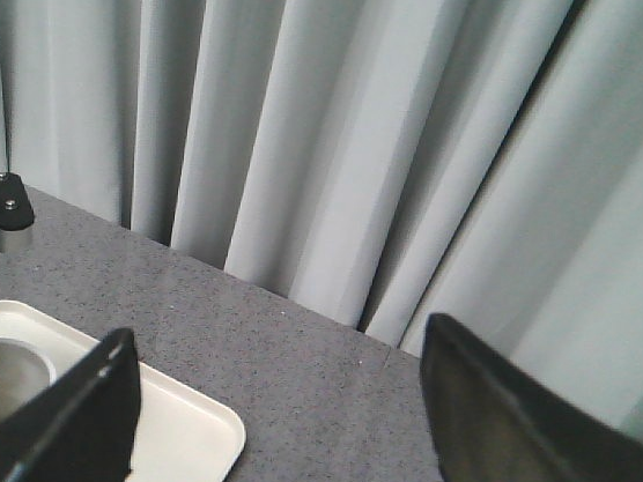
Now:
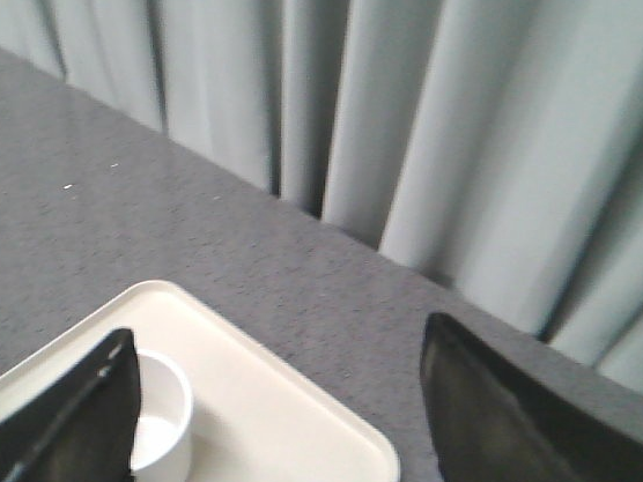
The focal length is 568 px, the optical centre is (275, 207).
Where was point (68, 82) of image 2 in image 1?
out of view
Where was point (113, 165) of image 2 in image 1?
out of view
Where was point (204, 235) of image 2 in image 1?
[53, 261]
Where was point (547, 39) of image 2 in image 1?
[342, 79]
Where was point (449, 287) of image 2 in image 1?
[284, 294]
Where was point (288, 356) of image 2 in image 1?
[141, 358]
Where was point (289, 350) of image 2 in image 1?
[143, 353]
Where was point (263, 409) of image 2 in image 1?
hidden
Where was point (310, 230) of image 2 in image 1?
[159, 255]
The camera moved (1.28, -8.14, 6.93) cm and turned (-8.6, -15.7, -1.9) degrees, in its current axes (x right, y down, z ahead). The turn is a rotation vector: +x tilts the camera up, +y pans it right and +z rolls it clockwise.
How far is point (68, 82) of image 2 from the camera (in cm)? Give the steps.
In image 1: out of view, so can't triangulate
Depth by eye ≈ 93.1 cm
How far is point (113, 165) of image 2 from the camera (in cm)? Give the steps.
In image 1: out of view, so can't triangulate
Depth by eye ≈ 76.2 cm
